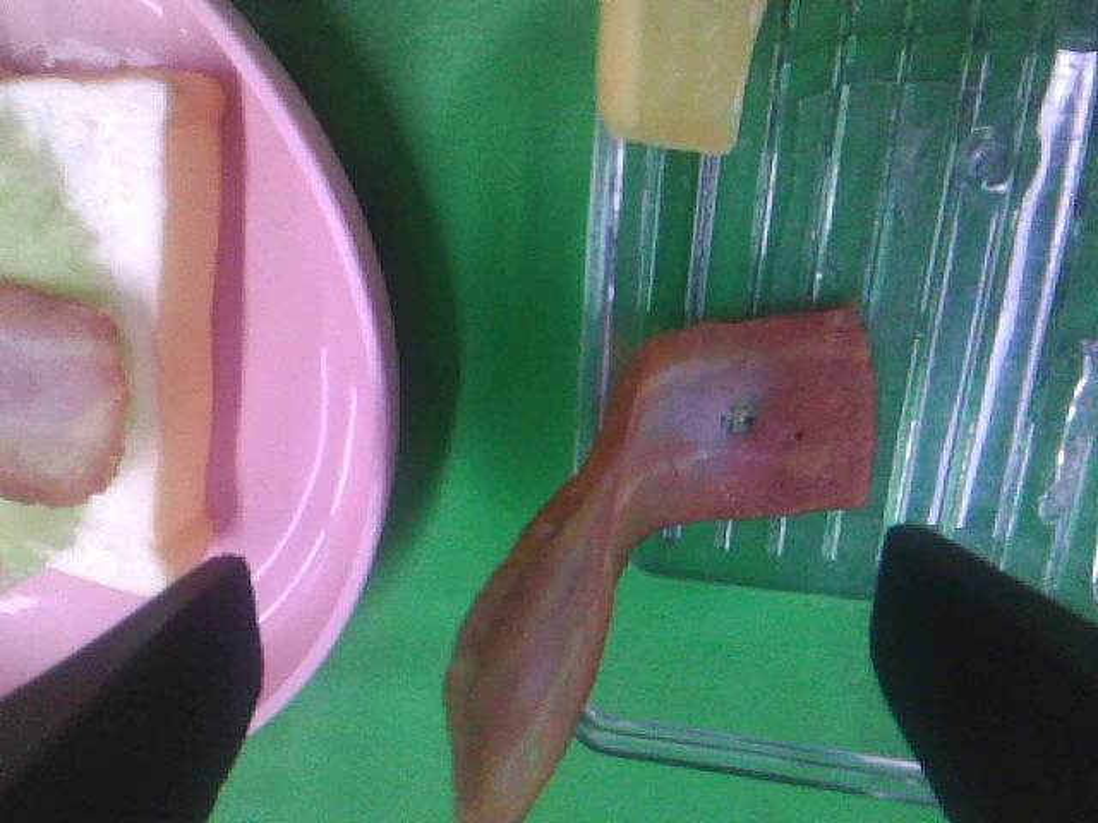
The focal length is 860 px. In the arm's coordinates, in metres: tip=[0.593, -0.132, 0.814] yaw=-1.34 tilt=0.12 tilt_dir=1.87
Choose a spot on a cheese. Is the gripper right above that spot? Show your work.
Cheese: pixel (673, 59)
Spot straight below the gripper: (549, 602)
Offset right in the picture ≈ 0.013 m
Offset up in the picture ≈ 0.071 m
Picture right, in the arm's axes = (cos(yaw), sin(yaw)) = (cos(-1.34), sin(-1.34)) = (0.229, -0.973)
Picture up, in the arm's axes = (-sin(yaw), cos(yaw)) = (0.973, 0.229)
Move = offset right × picture right + offset up × picture up = 0.013 × (0.229, -0.973) + 0.071 × (0.973, 0.229) = (0.072, 0.004) m
Target = tip + move = (0.593, -0.132) + (0.072, 0.004) = (0.665, -0.128) m
Length of the move = √(0.072² + 0.004²) = 0.072 m
Lined up (within 0.02 m)? 0.072 ≥ 0.02, so no
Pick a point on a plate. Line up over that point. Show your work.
Plate: pixel (302, 458)
Spot straight below the gripper: (549, 602)
Offset right in the picture ≈ -0.062 m
Offset up in the picture ≈ -0.014 m (as if seen from straight overhead; perspective puts the point's pixel above the landing spot)
Picture right, in the arm's axes = (cos(yaw), sin(yaw)) = (cos(-1.34), sin(-1.34)) = (0.229, -0.973)
Picture up, in the arm's axes = (-sin(yaw), cos(yaw)) = (0.973, 0.229)
Move = offset right × picture right + offset up × picture up = -0.062 × (0.229, -0.973) + (-0.014) × (0.973, 0.229) = (-0.028, 0.057) m
Target = tip + move = (0.593, -0.132) + (-0.028, 0.057) = (0.565, -0.075) m
Length of the move = √((-0.028)² + 0.057²) = 0.064 m
Lined up before the move (within 0.02 m)? 0.064 ≥ 0.02, so no
